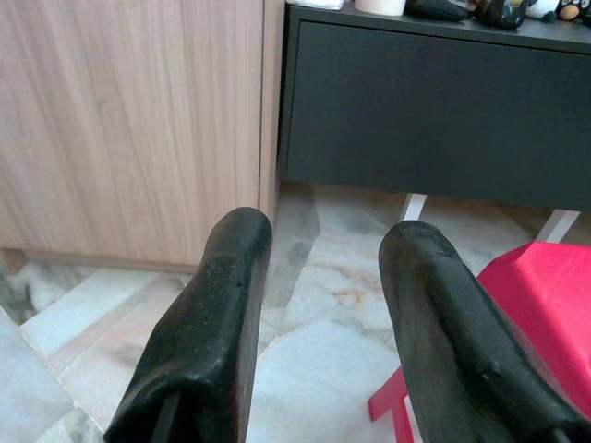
Q: Figure out the depth difference between pixel (3, 233) and the closer pixel (175, 29)
Measure in cm. Just the number.
A: 24.7
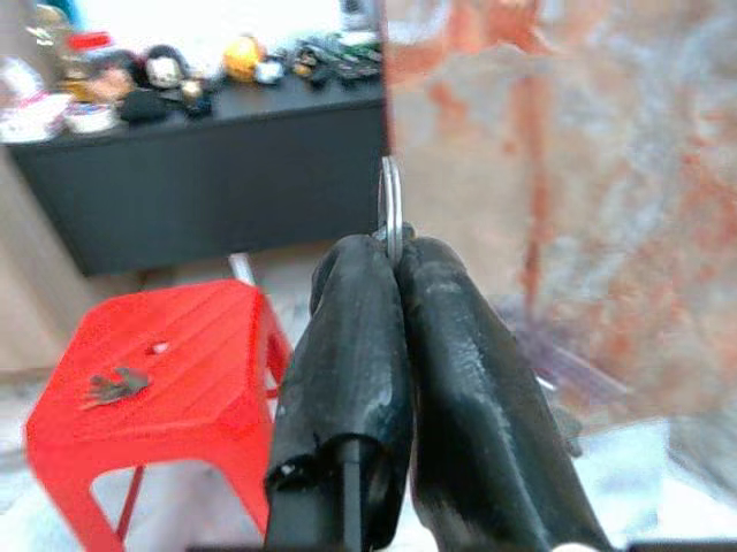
Q: Figure out the depth difference between pixel (592, 284) and the closer pixel (484, 309)
Measure in cm. Just the number.
A: 45.6
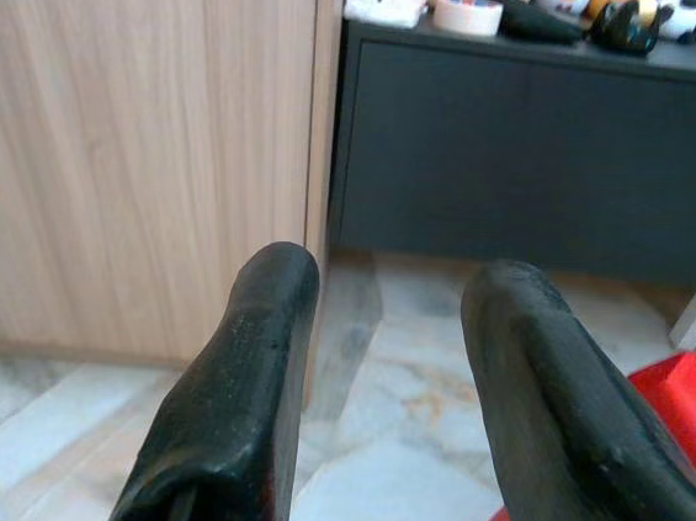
Q: Figure out the depth difference between pixel (371, 327) and the closer pixel (308, 240)
Measure in cm. Just the number.
A: 37.6
